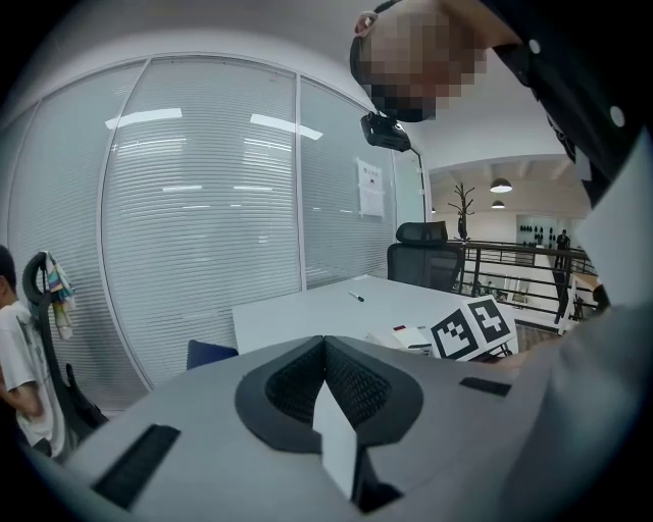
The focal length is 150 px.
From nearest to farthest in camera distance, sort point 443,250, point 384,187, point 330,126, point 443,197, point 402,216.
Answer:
point 443,250 → point 330,126 → point 384,187 → point 402,216 → point 443,197

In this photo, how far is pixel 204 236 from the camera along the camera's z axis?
0.612 metres

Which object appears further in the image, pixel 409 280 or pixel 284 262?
pixel 409 280

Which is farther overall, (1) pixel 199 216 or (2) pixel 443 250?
(2) pixel 443 250

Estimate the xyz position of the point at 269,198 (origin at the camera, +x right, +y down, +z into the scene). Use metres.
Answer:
(-0.280, -0.338, 0.764)

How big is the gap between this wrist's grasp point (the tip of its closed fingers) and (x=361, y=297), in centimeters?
70.6

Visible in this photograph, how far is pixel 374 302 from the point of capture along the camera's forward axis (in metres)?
0.703

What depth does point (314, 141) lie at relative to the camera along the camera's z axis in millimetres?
860

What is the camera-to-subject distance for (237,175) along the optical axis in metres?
0.656

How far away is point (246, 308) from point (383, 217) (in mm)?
1276

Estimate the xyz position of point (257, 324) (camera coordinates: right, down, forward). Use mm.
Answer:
(-252, 246, 549)

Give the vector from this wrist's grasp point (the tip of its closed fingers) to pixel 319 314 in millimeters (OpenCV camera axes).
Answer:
(-19, 168, 514)

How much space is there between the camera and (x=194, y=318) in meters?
0.604

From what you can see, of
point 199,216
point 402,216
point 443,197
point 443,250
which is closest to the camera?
point 199,216

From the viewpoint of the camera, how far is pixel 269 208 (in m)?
0.772

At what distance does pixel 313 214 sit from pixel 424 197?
1.925 metres

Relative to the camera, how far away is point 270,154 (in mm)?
730

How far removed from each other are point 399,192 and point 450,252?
1.032 m

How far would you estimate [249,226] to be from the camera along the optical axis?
0.726m

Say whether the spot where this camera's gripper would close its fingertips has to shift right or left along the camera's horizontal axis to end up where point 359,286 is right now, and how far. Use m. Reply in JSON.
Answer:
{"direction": "right", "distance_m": 0.225}

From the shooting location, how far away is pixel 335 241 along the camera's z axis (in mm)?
1038

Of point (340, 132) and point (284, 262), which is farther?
point (340, 132)

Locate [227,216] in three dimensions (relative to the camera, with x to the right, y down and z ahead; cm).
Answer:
(-46.0, -21.8, 66.0)

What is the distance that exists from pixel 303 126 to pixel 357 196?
0.619 meters

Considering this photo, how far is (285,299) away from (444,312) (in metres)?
0.758

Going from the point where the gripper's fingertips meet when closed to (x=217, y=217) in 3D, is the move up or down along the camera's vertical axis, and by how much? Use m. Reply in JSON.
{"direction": "up", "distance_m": 0.263}

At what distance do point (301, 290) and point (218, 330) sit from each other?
1.689 feet
